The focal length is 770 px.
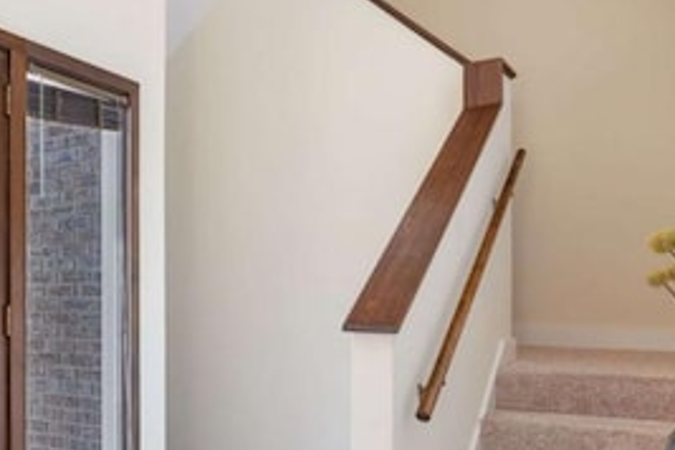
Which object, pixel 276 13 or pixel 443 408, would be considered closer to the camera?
pixel 443 408

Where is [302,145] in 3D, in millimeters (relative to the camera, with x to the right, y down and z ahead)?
(-202, -404, 4085)

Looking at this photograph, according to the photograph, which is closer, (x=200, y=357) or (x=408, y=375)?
(x=408, y=375)

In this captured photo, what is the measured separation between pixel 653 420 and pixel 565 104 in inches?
75.9

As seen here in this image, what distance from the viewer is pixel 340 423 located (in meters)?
3.85

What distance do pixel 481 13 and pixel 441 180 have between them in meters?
2.18

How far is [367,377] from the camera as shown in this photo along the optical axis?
217cm

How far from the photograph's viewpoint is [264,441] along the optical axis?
13.2ft

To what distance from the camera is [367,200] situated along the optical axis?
3934 millimetres

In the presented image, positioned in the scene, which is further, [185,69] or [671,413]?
[185,69]

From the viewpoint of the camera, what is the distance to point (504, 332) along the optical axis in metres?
3.51

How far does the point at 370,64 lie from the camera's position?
3.92 metres

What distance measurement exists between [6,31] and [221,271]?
77.6 inches

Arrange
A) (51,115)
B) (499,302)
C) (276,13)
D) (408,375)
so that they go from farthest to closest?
(276,13) → (499,302) → (51,115) → (408,375)

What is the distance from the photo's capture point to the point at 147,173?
325 cm

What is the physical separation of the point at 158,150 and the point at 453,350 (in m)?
1.57

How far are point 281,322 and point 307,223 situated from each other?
20.7 inches

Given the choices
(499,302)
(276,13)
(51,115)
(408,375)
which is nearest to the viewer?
(408,375)

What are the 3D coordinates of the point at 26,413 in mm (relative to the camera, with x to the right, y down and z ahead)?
(-1090, 664, 2537)

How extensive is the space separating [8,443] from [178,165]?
218 centimetres

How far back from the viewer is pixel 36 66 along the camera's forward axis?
8.83 feet

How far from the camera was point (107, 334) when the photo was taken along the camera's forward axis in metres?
3.03

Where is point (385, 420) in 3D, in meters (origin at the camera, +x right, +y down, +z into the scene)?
(0.12, 0.54, 2.14)
